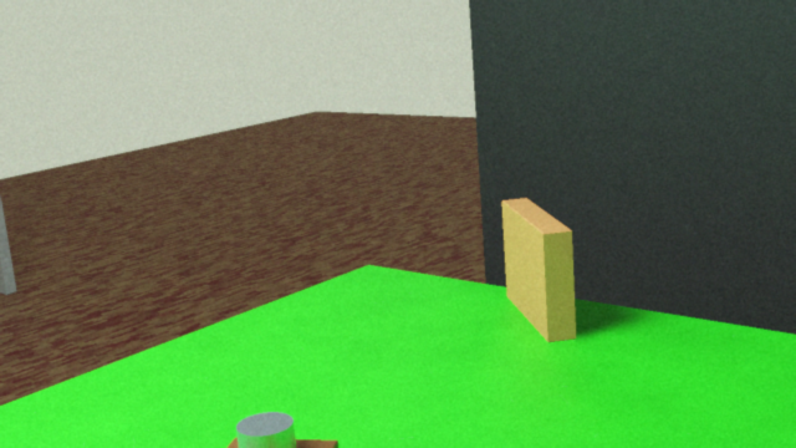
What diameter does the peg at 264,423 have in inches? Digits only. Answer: 1.2
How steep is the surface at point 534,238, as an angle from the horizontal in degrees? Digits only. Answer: 90
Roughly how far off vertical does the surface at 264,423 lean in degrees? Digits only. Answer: 90
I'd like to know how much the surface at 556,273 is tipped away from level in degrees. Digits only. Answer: 90
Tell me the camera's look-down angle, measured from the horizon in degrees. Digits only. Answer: 14
